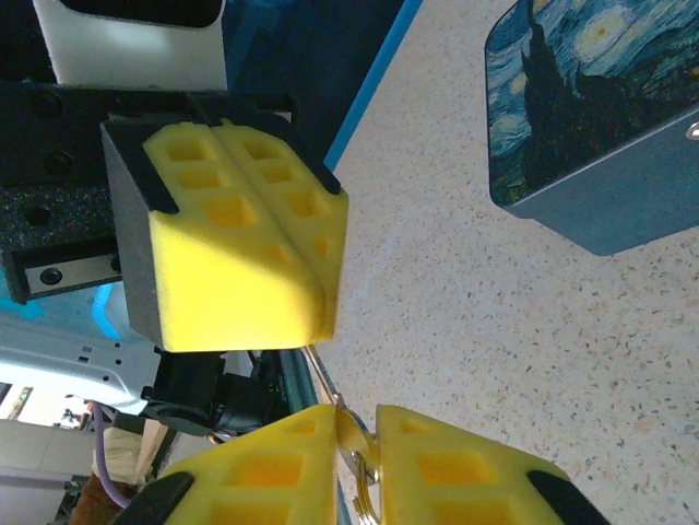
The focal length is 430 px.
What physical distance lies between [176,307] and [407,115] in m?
0.439

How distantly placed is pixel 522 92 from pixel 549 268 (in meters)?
0.101

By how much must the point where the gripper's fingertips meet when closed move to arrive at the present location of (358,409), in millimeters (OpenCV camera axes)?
(5, 88, 274)

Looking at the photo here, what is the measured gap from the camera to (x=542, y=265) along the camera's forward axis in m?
0.253

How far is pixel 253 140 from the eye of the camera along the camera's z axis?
0.115m

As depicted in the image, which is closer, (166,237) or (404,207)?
(166,237)

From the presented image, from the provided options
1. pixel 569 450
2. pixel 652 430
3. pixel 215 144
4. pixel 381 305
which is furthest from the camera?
pixel 381 305

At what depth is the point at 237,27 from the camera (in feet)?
1.980

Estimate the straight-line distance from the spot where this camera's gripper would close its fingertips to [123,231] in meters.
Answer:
0.072

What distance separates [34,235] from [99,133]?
3.5cm

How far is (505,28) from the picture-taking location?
0.764 feet

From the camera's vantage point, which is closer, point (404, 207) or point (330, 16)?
point (404, 207)

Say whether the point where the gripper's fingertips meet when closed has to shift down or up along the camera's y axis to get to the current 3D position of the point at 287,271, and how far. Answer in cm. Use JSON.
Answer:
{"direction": "up", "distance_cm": 3.4}

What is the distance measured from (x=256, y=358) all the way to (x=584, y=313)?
471mm

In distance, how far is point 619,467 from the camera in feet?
0.598

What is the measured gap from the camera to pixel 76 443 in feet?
14.606

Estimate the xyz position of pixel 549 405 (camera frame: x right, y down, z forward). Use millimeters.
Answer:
(103, 71, 219)

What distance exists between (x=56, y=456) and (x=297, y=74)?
5.187 metres

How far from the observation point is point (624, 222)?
19.0 cm

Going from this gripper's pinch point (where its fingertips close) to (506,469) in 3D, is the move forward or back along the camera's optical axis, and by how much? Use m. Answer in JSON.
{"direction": "back", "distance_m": 0.030}

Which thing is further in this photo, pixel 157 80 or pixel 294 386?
pixel 294 386

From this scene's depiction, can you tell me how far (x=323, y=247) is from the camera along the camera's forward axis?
0.315ft

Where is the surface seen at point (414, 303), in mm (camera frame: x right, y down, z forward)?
(52, 30, 351)

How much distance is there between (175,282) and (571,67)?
7.19 inches

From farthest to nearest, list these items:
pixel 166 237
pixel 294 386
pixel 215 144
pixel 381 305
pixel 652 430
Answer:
1. pixel 294 386
2. pixel 381 305
3. pixel 652 430
4. pixel 215 144
5. pixel 166 237

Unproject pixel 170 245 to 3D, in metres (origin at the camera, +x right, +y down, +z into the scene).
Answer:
(-0.036, -0.004, 0.085)

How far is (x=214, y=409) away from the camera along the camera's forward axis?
45.7 cm
